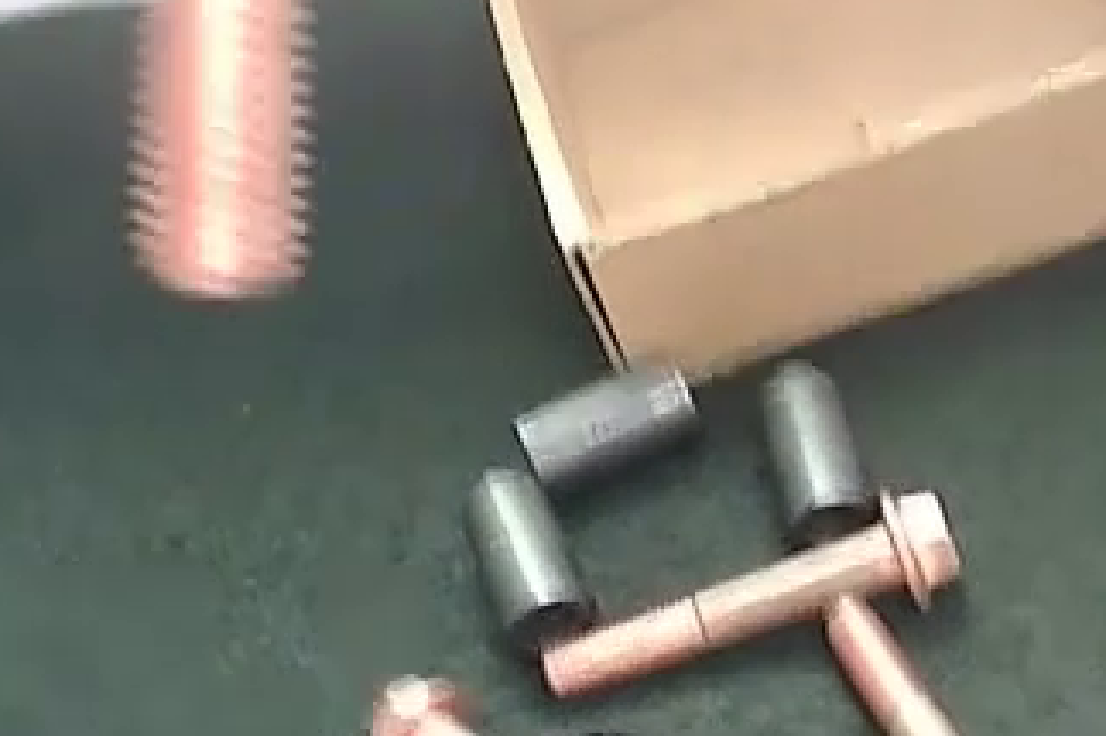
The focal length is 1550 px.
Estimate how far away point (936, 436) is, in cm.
30.9
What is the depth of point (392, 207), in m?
0.41
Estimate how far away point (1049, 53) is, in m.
0.36
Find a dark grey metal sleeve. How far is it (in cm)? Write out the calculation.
Pixel: (628, 415)
Opposite edges: (527, 462), (689, 388)
Span in the image = √((689 − 527)² + (462 − 388)²) = 178 px
Real span ≈ 3.6 cm
Distance = focal length × real span ÷ span in the image = 1550 × 3.6 ÷ 178 = 31.3 cm
